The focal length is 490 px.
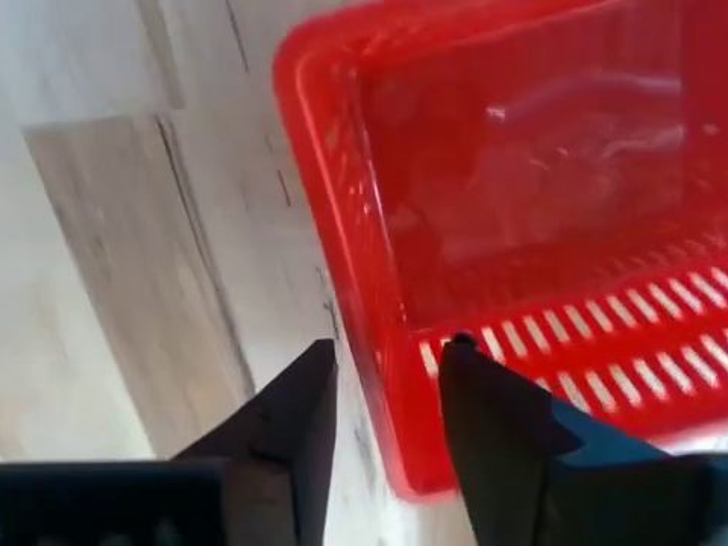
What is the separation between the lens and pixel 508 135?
0.136m

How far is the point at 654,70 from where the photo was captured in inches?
5.21

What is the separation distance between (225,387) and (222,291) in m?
0.039

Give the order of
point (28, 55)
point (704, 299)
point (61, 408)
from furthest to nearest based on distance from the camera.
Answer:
point (61, 408), point (704, 299), point (28, 55)

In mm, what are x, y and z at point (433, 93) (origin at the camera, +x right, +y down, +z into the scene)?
(18, -47, 128)

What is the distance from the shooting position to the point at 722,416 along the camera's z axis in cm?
12.3

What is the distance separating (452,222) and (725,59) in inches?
3.22

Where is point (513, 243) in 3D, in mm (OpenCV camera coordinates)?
(45, -9, 150)

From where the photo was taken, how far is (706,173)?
148 millimetres

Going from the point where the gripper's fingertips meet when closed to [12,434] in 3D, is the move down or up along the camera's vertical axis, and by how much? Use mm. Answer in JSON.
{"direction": "down", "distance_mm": 40}

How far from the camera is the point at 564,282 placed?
0.156 metres

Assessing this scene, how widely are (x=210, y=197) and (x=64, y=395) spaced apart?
3.60 inches

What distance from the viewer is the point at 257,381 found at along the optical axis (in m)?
0.173

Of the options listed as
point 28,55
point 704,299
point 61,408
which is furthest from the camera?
point 61,408

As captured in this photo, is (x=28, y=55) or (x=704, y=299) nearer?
(x=28, y=55)

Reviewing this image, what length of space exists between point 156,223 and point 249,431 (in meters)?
0.097

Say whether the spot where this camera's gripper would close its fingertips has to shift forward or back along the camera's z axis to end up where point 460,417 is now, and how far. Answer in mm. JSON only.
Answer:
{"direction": "back", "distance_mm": 19}

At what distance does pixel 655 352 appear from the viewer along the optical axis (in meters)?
0.137

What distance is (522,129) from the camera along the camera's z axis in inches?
5.37

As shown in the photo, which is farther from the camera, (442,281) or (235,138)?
(442,281)

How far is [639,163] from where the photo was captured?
144 mm

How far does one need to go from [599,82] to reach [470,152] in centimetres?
3.8

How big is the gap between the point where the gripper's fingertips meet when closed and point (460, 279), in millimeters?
53

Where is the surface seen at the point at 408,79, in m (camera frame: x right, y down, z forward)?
(0.011, -0.049, 0.126)

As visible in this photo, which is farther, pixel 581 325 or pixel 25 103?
pixel 581 325

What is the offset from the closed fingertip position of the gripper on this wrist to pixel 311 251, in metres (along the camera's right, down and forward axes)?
(-0.022, -0.025, 0.043)

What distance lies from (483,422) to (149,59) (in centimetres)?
11.5
